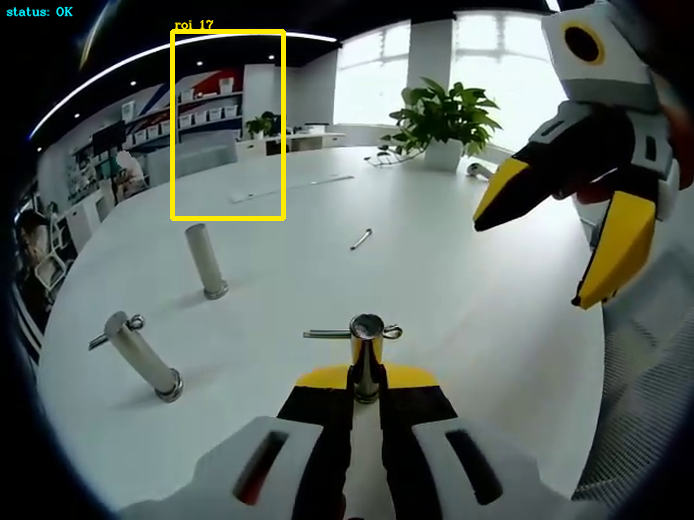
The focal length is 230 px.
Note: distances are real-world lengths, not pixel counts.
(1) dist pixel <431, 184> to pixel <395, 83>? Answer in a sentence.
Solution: The actual distance between pixel <431, 184> and pixel <395, 83> is close to 305.4 cm.
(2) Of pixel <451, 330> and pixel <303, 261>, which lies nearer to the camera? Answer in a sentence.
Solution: In this photo, of pixel <451, 330> and pixel <303, 261>, the one closer to the camera is pixel <451, 330>.
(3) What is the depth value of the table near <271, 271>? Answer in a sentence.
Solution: The camera is separated from the table near <271, 271> by 21.3 cm.
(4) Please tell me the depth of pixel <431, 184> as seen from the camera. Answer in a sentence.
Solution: The camera is separated from pixel <431, 184> by 54.8 cm.
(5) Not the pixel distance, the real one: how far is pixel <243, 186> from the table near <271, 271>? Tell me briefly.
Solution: Straight-line distance, pixel <243, 186> to the table near <271, 271>: 37.2 cm.
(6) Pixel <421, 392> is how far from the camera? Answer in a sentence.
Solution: From the lens, pixel <421, 392> is about 7.5 cm away.
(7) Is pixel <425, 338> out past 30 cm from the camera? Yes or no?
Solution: no
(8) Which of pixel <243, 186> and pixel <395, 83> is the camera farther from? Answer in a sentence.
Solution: Of the two, pixel <243, 186> and pixel <395, 83>, the farther is pixel <395, 83>.
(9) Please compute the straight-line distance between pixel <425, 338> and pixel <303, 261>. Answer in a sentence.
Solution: The vector from pixel <425, 338> to pixel <303, 261> has a length of 14.2 cm.
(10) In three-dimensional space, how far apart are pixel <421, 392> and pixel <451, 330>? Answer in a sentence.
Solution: The Euclidean distance from pixel <421, 392> to pixel <451, 330> measures 10.1 cm.
